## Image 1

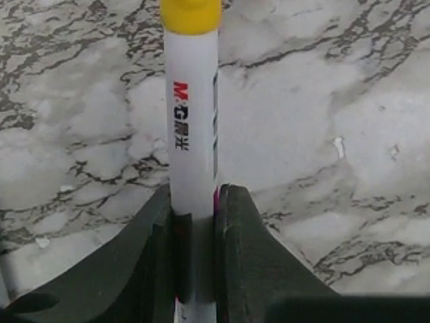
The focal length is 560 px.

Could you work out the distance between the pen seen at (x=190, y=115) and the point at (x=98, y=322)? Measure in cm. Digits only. 5.2
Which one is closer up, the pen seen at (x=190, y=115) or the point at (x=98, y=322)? point at (x=98, y=322)
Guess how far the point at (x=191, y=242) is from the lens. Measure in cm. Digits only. 12.3
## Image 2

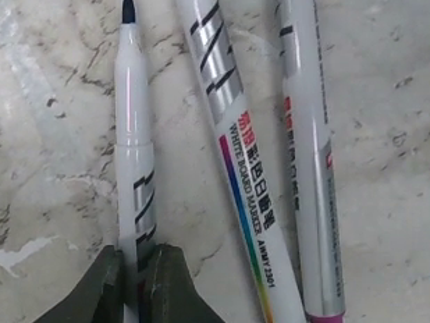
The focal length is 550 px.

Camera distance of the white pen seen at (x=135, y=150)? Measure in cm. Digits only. 13.6
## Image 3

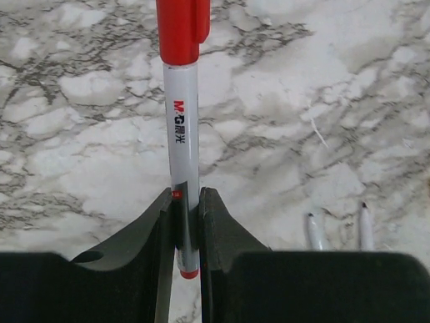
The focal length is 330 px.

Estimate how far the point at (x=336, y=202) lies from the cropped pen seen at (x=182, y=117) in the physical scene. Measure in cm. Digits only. 18.5
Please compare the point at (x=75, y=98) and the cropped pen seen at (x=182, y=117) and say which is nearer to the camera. cropped pen seen at (x=182, y=117)
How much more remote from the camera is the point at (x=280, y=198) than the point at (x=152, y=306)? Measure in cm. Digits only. 16.1
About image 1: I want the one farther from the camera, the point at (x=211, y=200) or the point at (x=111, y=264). point at (x=211, y=200)
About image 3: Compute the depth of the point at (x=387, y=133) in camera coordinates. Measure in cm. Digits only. 25.9
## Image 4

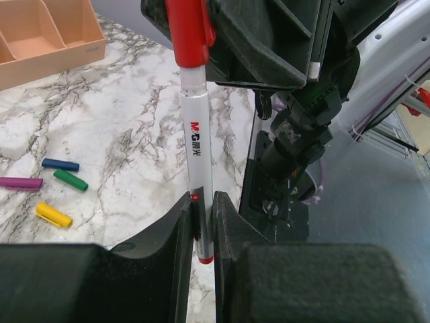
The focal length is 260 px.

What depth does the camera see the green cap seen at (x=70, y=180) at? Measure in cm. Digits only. 32.8
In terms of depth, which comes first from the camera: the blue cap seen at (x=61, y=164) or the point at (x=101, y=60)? blue cap seen at (x=61, y=164)
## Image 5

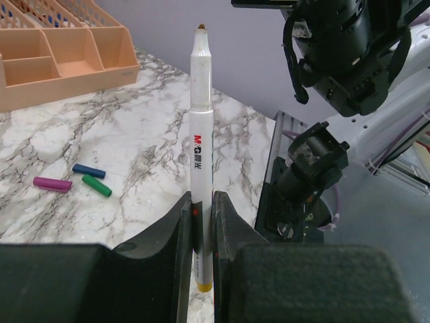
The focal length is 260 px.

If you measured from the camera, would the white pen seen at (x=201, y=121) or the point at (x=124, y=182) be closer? white pen seen at (x=201, y=121)
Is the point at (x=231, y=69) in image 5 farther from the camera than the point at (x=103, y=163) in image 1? yep
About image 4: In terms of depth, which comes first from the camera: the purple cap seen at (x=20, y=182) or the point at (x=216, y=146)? purple cap seen at (x=20, y=182)
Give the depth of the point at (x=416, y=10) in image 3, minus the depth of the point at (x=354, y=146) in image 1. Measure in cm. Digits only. 10.8
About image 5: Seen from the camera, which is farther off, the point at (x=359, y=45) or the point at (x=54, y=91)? point at (x=54, y=91)
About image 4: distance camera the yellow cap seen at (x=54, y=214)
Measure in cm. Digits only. 29.4
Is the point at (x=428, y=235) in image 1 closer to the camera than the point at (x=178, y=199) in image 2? nope
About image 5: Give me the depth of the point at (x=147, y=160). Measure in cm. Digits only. 42.5
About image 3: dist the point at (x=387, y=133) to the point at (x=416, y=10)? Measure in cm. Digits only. 10.8
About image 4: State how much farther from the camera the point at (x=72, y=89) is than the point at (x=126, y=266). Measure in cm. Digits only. 38.9
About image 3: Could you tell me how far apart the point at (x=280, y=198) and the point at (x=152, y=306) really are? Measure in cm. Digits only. 17.2
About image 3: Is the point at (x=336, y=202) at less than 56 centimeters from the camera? yep
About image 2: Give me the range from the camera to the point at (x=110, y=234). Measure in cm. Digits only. 14.7
